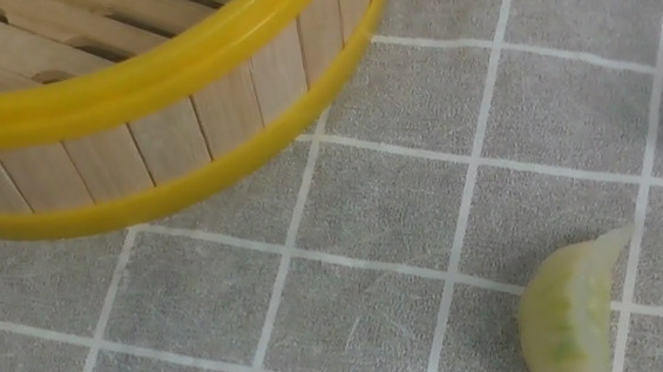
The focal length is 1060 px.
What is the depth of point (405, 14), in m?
0.35
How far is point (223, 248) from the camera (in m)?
0.32
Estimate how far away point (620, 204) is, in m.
0.31
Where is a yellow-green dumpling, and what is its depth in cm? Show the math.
Position in the image: (565, 302)
Edges: (520, 329), (609, 331)
Size in pixels = sqrt((609 - 520)^2 + (331 - 329)^2) = 89 px
Physical size ≈ 2.3 cm
Depth = focal length * physical size / size in pixels = 1060 * 2.3 / 89 = 27.4 cm
